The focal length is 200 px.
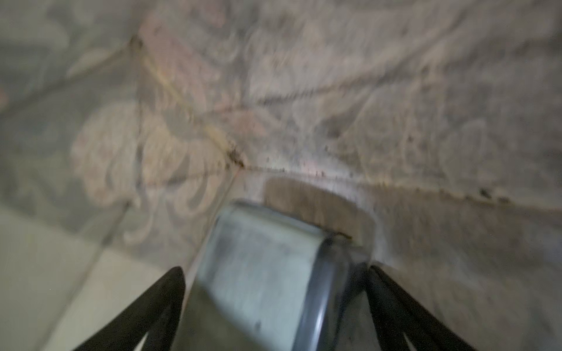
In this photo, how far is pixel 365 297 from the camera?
0.300ft

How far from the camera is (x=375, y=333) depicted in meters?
0.090

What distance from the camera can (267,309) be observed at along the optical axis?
3.05 inches

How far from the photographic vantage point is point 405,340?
0.066m

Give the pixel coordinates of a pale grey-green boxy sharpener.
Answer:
(264, 243)

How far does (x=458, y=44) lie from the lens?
0.059m

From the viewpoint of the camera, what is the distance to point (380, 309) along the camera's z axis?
0.079 m

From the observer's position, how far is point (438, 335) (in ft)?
0.188

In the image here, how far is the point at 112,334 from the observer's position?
0.056 meters
